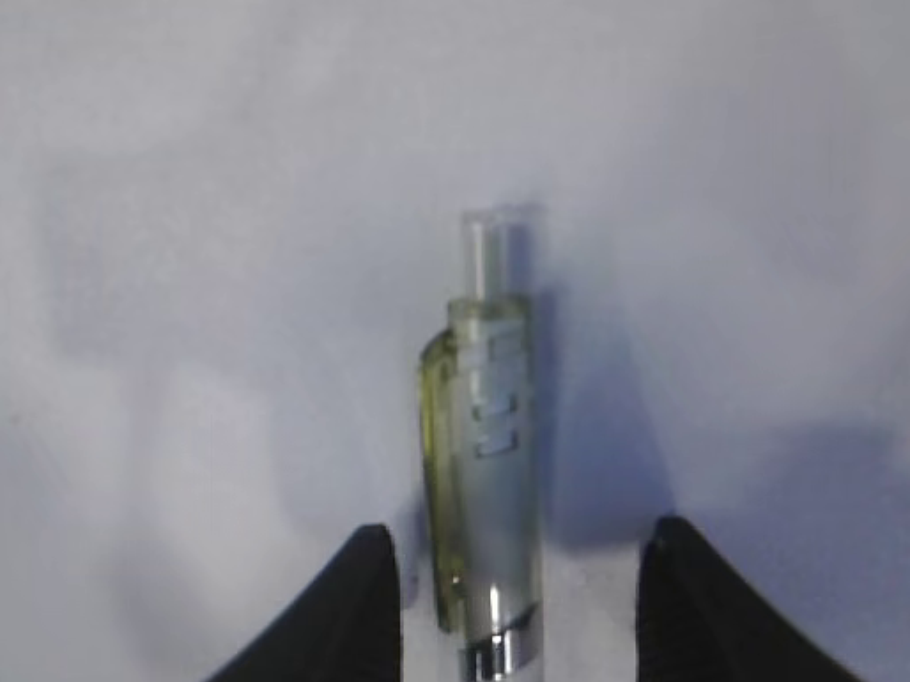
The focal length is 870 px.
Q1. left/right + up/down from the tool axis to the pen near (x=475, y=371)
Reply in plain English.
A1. Jog 0.5 centimeters left and 2.6 centimeters up.

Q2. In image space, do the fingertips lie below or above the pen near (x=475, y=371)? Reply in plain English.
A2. The fingertips appear below the pen near (x=475, y=371) in the picture.

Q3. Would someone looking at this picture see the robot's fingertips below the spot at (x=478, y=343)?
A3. Yes.

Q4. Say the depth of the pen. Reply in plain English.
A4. Around 11.1 centimeters.

